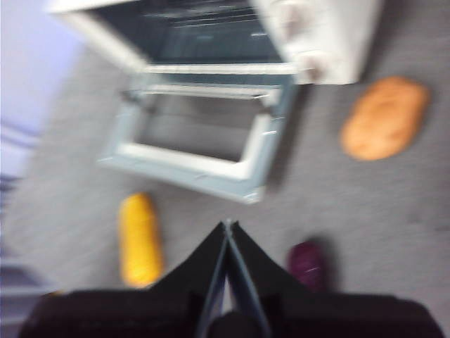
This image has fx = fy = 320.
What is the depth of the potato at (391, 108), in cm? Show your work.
Actual size ≈ 9.2 cm
Opposite edges: (363, 160), (408, 78)
Apparent size = √((408 − 363)² + (160 − 78)²) = 94 px
Depth = focal length × actual size ÷ apparent size = 320 × 9.2 ÷ 94 = 31.3 cm
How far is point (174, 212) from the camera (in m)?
0.476
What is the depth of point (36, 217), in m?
0.642
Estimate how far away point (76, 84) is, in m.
0.706
